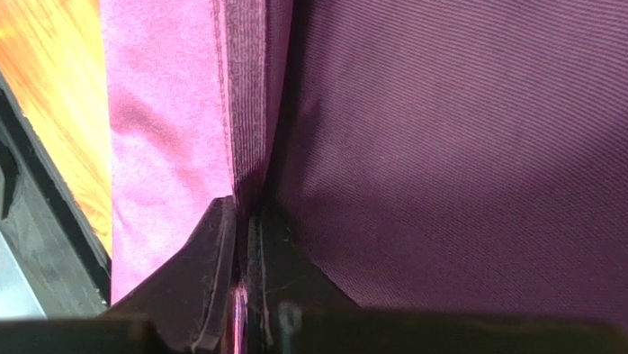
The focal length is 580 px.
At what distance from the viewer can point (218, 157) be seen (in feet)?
0.478

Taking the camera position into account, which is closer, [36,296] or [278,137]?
[278,137]

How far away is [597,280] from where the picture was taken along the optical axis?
3.93 inches

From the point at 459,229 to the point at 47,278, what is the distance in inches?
12.26

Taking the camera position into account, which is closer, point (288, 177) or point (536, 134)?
point (536, 134)

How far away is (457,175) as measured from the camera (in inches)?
4.30

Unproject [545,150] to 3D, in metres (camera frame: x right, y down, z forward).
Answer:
(0.036, -0.004, 0.097)

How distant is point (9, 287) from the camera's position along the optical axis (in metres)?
0.436

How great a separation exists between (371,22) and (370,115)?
0.019 m

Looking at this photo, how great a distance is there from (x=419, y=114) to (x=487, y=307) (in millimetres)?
39

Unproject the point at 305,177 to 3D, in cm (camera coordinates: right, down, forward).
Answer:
(-0.2, 0.0, 13.6)

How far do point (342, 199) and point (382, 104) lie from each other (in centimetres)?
2.6

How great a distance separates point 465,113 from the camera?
10.3 cm

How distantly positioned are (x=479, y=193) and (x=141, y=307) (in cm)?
6.2

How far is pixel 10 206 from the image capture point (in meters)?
0.348

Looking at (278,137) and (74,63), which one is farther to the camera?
(74,63)

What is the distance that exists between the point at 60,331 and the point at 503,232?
8.9 cm

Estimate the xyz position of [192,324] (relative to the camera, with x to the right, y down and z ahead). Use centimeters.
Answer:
(-1.5, 1.9, 7.3)

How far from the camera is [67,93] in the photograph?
23.0cm

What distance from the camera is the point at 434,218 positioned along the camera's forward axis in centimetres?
11.7

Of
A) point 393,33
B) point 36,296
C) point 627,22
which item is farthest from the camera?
point 36,296

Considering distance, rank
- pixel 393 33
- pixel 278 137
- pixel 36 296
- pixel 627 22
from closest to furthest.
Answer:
1. pixel 627 22
2. pixel 393 33
3. pixel 278 137
4. pixel 36 296

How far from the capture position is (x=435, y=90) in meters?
0.106
